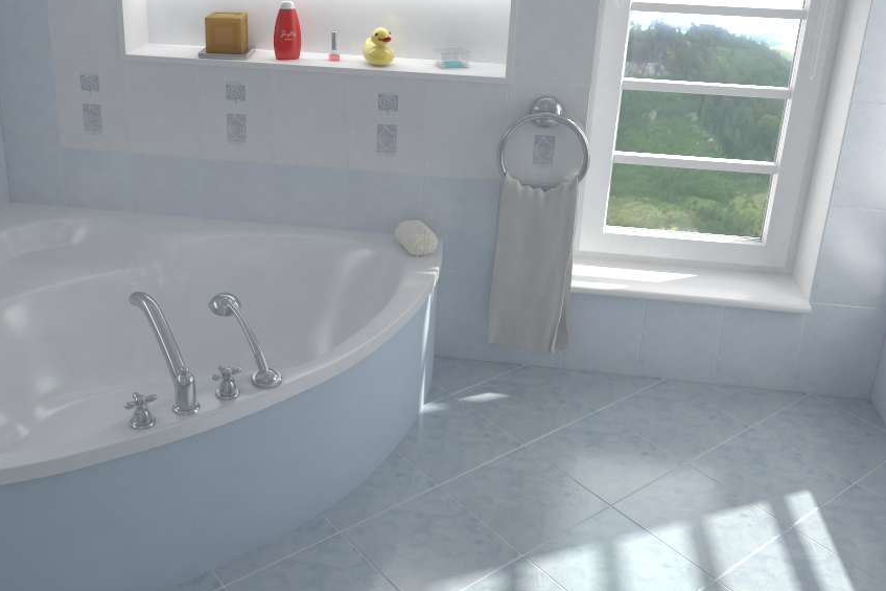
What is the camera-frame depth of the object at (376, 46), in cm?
300.2
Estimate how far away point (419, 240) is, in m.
2.971
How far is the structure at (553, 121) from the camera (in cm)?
292.6
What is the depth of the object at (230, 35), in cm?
307.9
